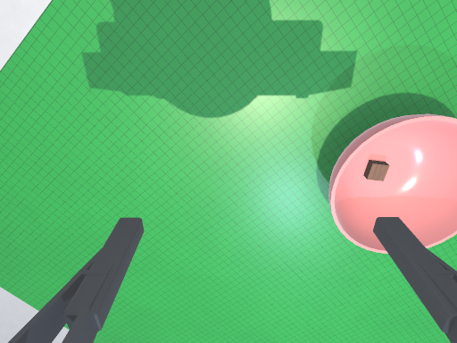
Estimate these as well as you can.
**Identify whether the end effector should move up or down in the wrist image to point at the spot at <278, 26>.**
Up.

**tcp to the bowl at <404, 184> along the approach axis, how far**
15.7 cm.

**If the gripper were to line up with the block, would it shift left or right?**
Right.

